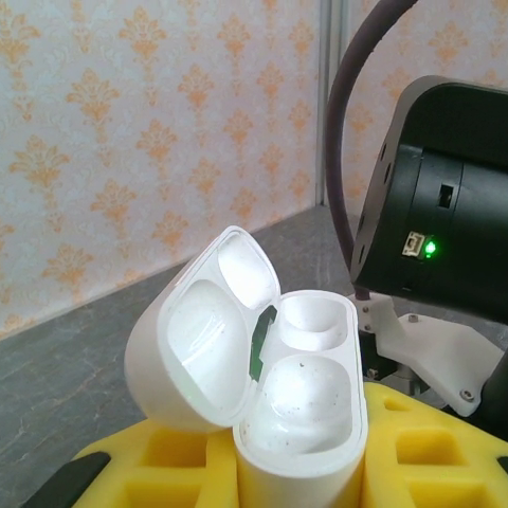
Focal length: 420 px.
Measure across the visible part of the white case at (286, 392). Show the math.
Actual size ≈ 3.9 cm
Endpoints: (167, 287), (361, 459)
Apparent size = √((361 − 167)² + (459 − 287)²) = 259 px
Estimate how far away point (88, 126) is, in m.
0.469
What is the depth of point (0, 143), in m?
0.410
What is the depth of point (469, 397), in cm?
17.3
